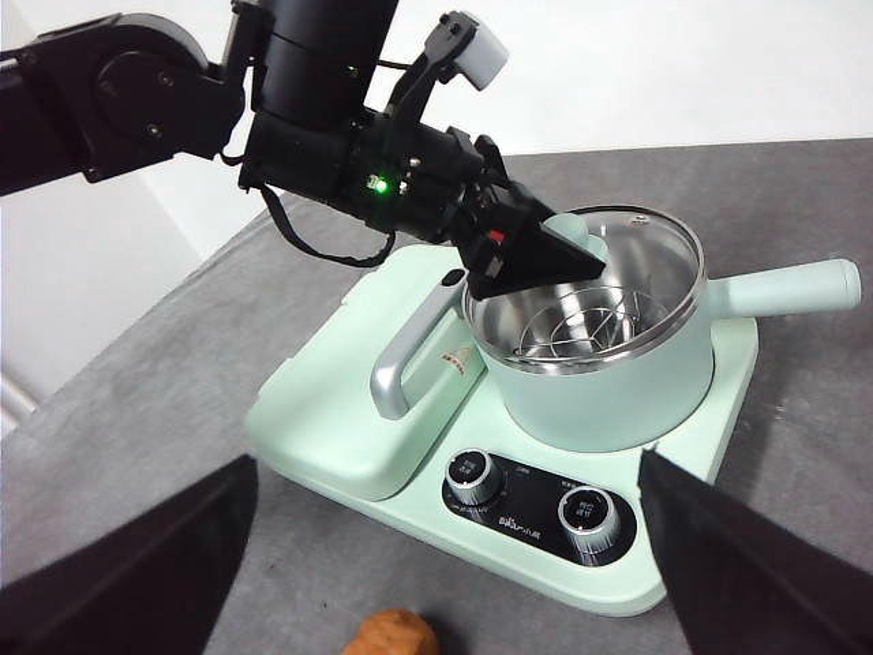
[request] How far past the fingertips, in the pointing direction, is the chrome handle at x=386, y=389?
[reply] The chrome handle at x=386, y=389 is 28.7 centimeters ahead.
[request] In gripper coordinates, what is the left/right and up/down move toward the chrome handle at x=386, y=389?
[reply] It's 4.4 centimeters left and 12.9 centimeters down.
